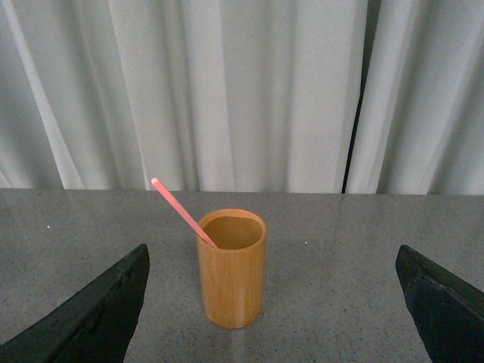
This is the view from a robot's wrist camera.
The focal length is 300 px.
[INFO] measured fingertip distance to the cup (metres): 0.229
